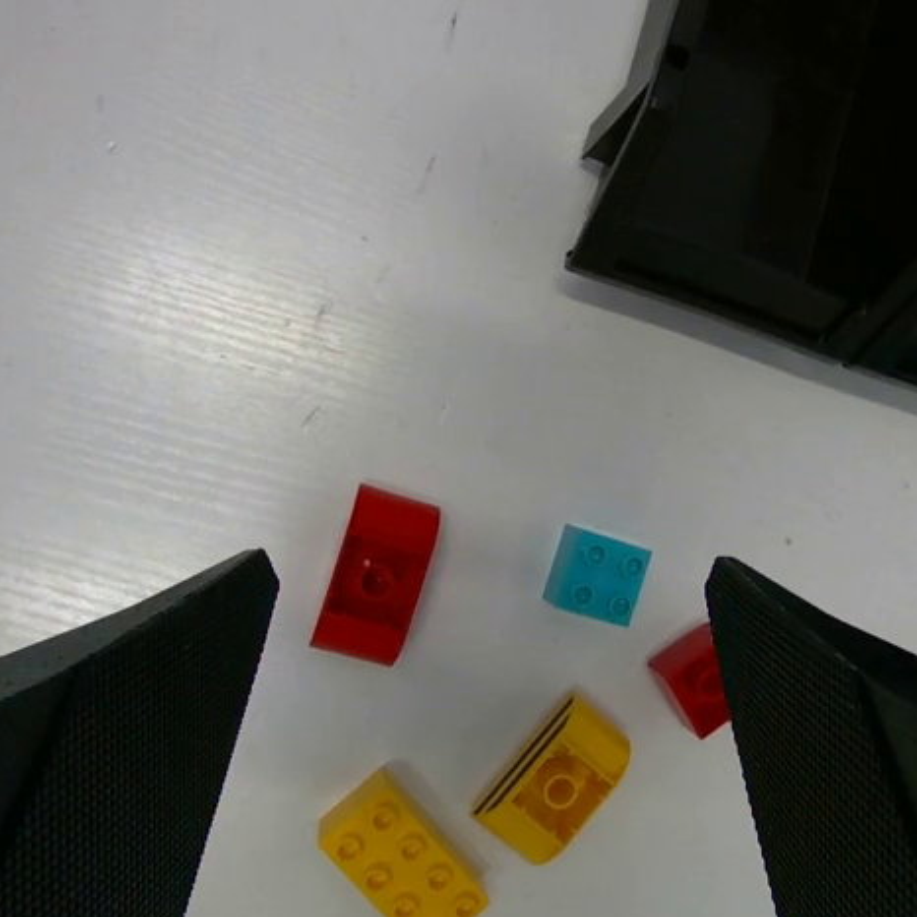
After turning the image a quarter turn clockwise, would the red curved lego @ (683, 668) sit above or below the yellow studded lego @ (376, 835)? below
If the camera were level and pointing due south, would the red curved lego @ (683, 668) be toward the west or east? west
